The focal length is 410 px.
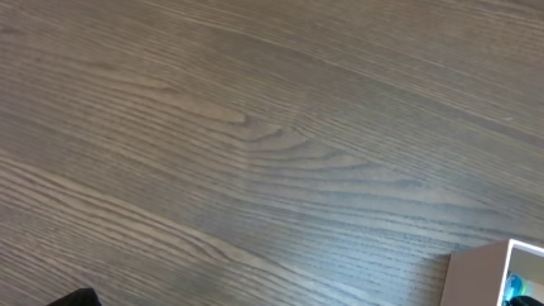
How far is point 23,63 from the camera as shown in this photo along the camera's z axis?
1.443 ft

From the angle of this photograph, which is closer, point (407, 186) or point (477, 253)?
point (477, 253)

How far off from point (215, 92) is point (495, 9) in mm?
336

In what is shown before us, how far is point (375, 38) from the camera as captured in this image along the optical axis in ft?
1.470

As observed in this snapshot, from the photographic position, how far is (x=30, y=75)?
0.435 m

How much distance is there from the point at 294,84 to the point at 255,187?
0.118 m

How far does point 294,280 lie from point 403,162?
156mm

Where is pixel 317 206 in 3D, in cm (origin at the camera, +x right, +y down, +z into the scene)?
(4.4, 5.1, 38.6)

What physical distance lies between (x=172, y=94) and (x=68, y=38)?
0.129 metres

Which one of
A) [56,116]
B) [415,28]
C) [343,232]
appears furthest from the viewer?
[415,28]

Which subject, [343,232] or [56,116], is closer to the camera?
[343,232]

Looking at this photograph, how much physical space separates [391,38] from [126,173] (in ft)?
1.018

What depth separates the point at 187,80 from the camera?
17.02 inches

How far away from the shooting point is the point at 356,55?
44.1cm

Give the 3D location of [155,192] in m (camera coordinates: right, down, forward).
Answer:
(-0.108, 0.037, 0.393)

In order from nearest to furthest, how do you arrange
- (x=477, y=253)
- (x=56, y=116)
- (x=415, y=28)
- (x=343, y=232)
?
(x=477, y=253) < (x=343, y=232) < (x=56, y=116) < (x=415, y=28)

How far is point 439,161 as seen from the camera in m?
0.400

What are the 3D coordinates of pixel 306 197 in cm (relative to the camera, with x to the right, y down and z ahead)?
(3.3, 4.3, 39.0)

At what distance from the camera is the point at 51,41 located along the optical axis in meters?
0.448

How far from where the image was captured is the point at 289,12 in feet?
1.510

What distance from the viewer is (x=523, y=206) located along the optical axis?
38.3cm

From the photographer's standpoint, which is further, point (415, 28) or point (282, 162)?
point (415, 28)

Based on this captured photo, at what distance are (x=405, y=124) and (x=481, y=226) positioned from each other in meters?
0.125
